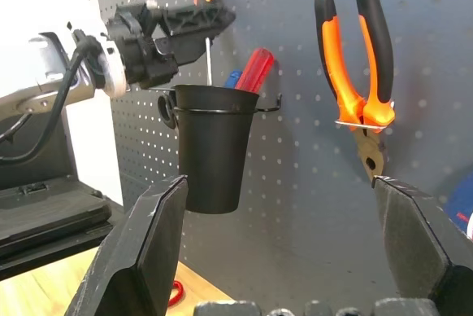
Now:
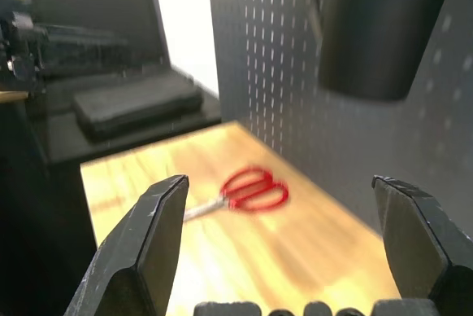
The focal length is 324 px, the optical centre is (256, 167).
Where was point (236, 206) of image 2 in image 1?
hidden
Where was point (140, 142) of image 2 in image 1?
[39, 261]
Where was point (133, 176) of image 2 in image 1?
[30, 299]
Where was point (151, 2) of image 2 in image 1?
[60, 125]
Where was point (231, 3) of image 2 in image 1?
[130, 135]
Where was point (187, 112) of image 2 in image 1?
[92, 227]
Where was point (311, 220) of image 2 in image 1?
hidden
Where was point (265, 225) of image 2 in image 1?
out of view
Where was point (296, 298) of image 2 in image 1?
out of view
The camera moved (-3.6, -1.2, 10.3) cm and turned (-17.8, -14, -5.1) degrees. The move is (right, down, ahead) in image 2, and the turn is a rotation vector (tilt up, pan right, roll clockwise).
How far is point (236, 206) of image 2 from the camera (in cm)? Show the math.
In image 1: hidden, so can't triangulate
Depth by eye ≈ 42.0 cm
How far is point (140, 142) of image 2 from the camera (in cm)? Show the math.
In image 1: (39, 261)
Lens distortion: small
With the camera's turn undone = (39, 261) rotated by (17.8, 14, 5.1) degrees = (142, 139)
Disparity in y = 139 − 142 = -3 px, too small to triangulate
Depth by eye ≈ 82.1 cm
